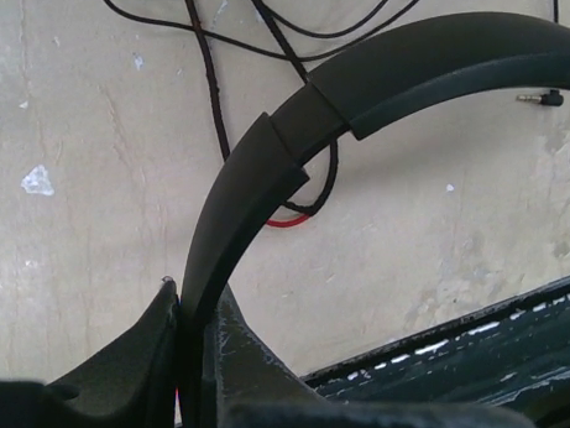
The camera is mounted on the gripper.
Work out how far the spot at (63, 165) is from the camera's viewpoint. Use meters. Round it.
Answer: 0.28 meters from the camera.
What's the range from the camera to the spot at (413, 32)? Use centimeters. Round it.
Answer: It's roughly 10 centimeters from the lens.
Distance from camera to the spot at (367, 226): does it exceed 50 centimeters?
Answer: no
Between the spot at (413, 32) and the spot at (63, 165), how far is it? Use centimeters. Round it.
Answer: Just about 23 centimeters.
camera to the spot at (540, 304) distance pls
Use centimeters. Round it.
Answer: Approximately 41 centimeters.
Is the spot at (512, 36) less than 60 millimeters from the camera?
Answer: no
